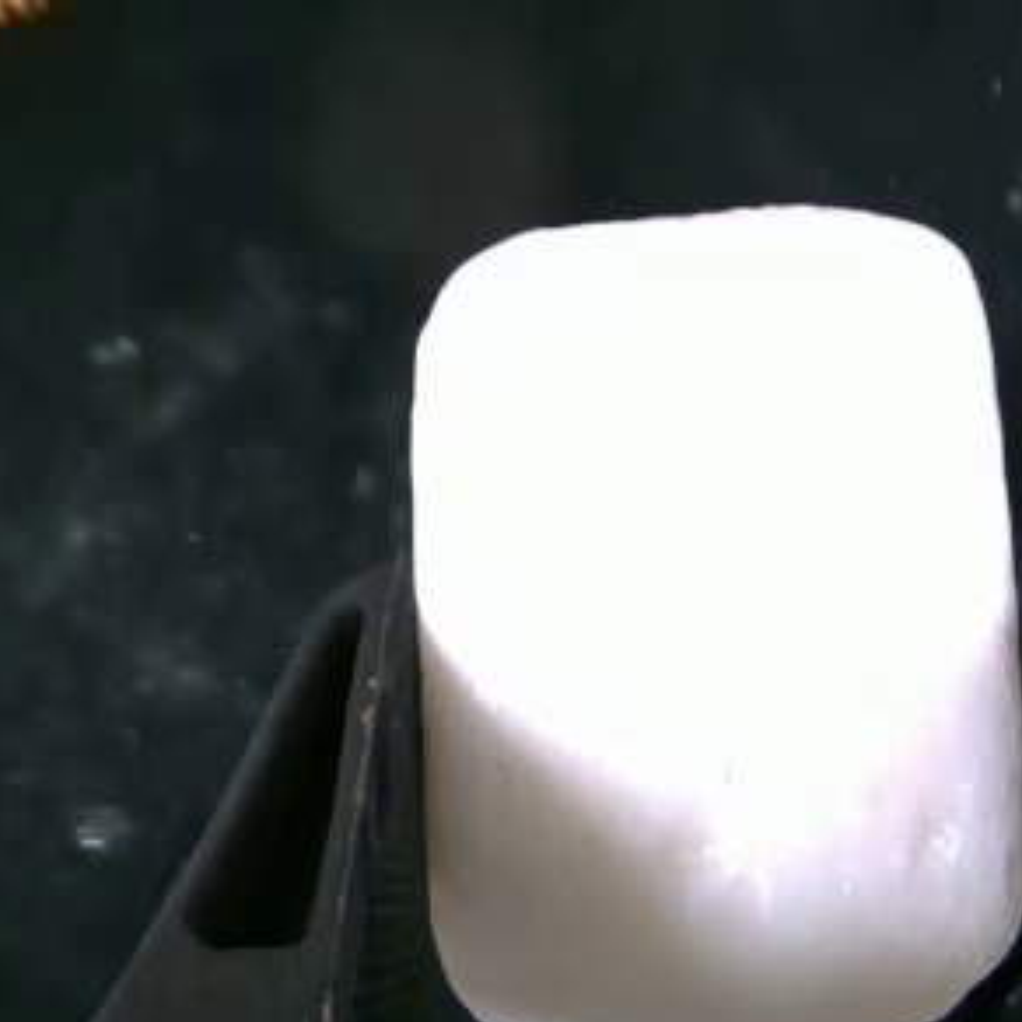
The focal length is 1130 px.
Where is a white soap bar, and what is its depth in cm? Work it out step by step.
Position in the image: (733, 869)
Endpoints: (425, 645), (1012, 616)
Apparent size = sqrt((1012 - 425)^2 + (645 - 616)^2) = 588 px
True size: about 5.9 cm
Distance from the camera = focal length * true size / apparent size = 1130 * 5.9 / 588 = 11.3 cm
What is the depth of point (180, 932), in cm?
8.3
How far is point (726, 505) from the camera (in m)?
0.114
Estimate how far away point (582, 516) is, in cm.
11.5
